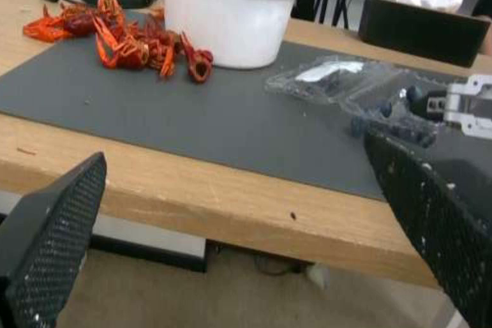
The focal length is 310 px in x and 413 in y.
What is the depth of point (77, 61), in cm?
40.5
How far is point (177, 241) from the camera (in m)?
1.153
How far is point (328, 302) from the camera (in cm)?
114.0
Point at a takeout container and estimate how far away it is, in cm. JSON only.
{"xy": [231, 10], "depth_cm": 41.0}
